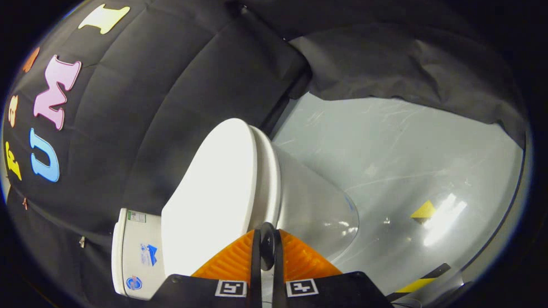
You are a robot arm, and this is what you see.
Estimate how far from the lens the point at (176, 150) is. 53.7 cm.
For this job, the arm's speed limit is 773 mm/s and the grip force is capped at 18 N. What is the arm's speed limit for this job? The arm's speed limit is 773 mm/s.
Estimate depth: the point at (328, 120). 52.3 cm.
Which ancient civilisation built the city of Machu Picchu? The Inca built Machu Picchu in the 15th century.
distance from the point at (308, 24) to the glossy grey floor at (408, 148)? 52.3 cm.
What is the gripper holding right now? Nothing that can be seen
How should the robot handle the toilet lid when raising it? Lift it gently by its front edge and guide it up slowly so that it doesn't slam.
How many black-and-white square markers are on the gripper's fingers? Two markers
